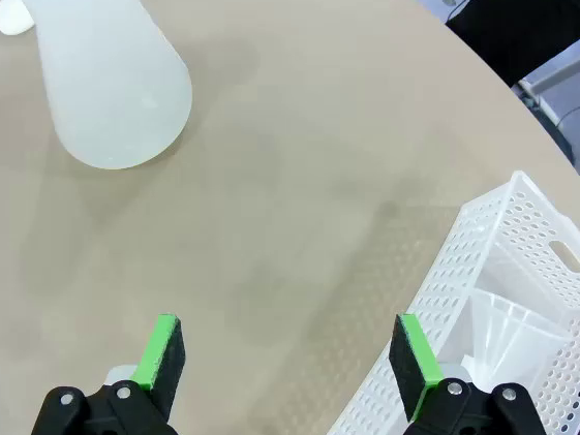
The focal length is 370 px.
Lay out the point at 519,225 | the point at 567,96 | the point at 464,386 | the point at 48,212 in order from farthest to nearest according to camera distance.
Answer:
the point at 567,96, the point at 519,225, the point at 48,212, the point at 464,386

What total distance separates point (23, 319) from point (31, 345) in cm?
2.0

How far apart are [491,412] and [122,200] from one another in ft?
0.81

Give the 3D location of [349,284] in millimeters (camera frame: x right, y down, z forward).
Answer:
(44, 49, 272)

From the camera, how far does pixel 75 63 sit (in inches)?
5.64

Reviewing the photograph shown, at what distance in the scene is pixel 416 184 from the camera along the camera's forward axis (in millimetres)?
296

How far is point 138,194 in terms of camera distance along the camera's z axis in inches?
9.81

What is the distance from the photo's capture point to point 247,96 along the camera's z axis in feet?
0.91

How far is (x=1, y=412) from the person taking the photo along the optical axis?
19.9 cm

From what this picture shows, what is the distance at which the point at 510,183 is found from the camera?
23.3cm

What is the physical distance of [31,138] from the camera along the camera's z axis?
0.24 metres

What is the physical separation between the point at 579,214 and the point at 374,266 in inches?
11.17

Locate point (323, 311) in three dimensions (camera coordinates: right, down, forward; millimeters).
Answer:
(24, 68, 264)

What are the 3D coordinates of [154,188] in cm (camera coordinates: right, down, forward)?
(-9.5, -2.1, 25.2)

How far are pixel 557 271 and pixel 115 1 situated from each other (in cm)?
38.2

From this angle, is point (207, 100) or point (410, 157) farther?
point (410, 157)

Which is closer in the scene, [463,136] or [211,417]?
[211,417]

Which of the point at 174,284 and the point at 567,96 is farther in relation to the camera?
the point at 567,96

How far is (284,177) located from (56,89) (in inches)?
6.56

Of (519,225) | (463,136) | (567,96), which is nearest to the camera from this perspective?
(519,225)

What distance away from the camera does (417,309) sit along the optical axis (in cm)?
26.3

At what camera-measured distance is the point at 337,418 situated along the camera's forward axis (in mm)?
254

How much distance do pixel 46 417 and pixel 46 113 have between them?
0.25 metres
